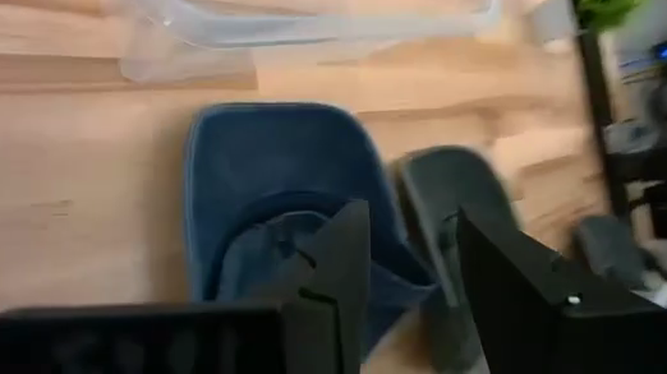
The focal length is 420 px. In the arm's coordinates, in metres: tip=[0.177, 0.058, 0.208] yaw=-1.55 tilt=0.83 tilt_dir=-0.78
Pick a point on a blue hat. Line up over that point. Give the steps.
Blue hat: at (277, 171)
Where the gripper would land: (205, 224)
Offset right in the picture ≈ 0.048 m
Offset up in the picture ≈ 0.039 m
Picture right, in the arm's axes = (cos(yaw), sin(yaw)) = (cos(-1.55), sin(-1.55)) = (0.021, -1.000)
Picture up, in the arm's axes = (-sin(yaw), cos(yaw)) = (1.000, 0.021)
Move = offset right × picture right + offset up × picture up = 0.048 × (0.021, -1.000) + 0.039 × (1.000, 0.021) = (0.040, -0.047) m
Goal = tip + move = (0.177, 0.058) + (0.040, -0.047) = (0.217, 0.011) m
Distance to move = √(0.040² + (-0.047)²) = 0.062 m
Lined up before the move (within 0.02 m)? 0.062 ≥ 0.02, so no
